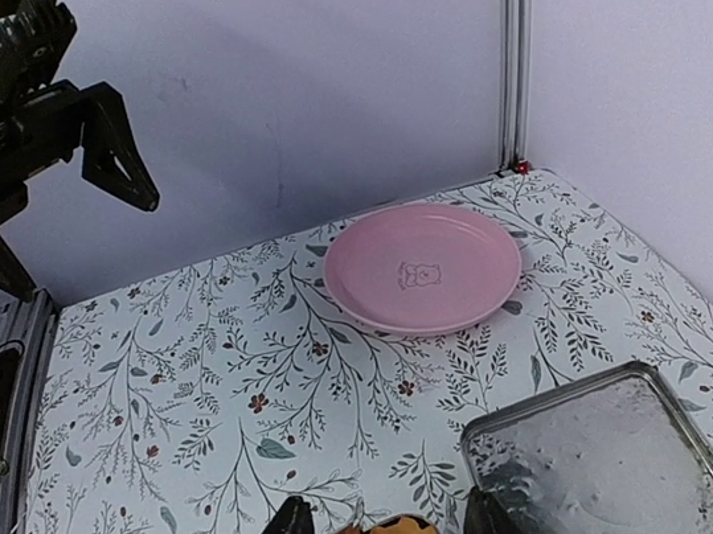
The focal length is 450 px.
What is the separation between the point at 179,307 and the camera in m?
0.478

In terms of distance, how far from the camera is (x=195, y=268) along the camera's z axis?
0.528m

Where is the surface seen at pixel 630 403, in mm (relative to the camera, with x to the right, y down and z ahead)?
(222, 110, 307)

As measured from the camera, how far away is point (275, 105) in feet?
1.716

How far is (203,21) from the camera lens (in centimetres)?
43.7

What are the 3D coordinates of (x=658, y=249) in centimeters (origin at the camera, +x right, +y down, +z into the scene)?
(34.8, -2.4, 44.1)

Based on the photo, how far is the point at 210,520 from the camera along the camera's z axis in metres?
0.287

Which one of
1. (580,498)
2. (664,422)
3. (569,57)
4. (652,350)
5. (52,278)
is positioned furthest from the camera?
(52,278)

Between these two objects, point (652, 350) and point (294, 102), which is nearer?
point (652, 350)

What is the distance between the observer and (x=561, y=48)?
1.596 ft

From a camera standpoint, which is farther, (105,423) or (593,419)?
(105,423)

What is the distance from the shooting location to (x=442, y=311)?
414 millimetres

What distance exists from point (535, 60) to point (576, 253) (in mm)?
286

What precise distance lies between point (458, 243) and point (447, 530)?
0.303m

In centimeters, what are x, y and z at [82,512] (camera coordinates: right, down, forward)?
(-23.5, 20.2, 29.3)

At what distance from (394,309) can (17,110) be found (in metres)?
0.350

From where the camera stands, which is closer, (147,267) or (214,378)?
(214,378)

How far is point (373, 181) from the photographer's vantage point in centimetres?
62.8

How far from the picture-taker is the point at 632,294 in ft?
1.310

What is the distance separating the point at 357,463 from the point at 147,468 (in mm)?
180

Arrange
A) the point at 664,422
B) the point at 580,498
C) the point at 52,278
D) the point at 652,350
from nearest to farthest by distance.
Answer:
the point at 580,498 < the point at 664,422 < the point at 652,350 < the point at 52,278

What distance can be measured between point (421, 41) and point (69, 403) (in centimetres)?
58.8

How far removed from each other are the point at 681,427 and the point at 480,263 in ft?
0.837
